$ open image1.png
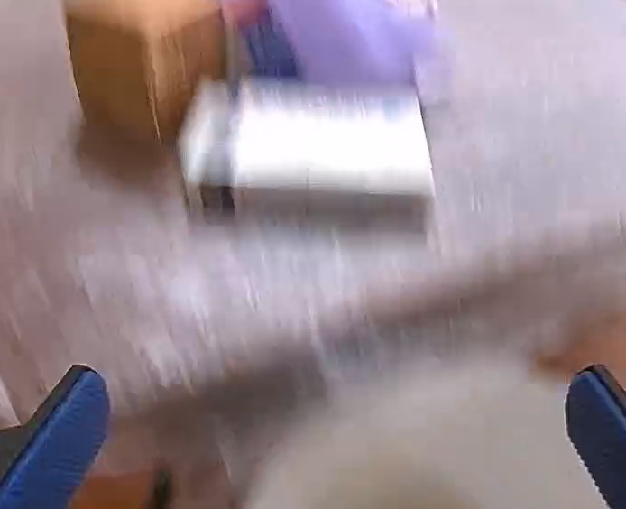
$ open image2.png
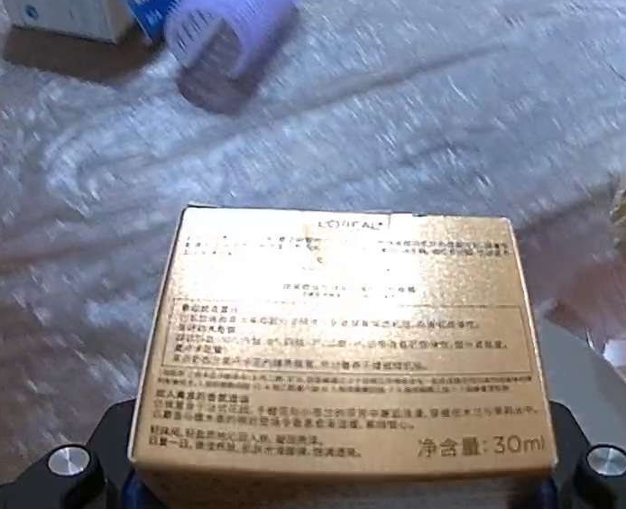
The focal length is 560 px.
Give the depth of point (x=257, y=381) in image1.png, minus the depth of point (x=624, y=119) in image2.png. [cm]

-5.8 centimetres

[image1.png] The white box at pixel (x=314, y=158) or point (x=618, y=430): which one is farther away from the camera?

the white box at pixel (x=314, y=158)

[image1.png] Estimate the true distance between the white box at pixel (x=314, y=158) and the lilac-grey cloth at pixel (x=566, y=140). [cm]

12.6 centimetres

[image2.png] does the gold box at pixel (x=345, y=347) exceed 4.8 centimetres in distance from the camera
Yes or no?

yes

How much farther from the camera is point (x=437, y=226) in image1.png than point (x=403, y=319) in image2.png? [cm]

12.8 centimetres

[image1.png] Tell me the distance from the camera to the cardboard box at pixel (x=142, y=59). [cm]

20.4 centimetres

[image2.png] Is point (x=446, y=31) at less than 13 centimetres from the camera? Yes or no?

no

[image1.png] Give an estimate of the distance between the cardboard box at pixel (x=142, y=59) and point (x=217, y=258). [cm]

8.9 centimetres

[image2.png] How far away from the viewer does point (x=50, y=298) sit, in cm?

15.7 centimetres

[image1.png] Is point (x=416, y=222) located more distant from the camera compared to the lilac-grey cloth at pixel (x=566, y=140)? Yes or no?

no

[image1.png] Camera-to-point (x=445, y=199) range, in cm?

20.6 centimetres

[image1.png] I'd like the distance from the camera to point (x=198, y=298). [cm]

17.1 centimetres

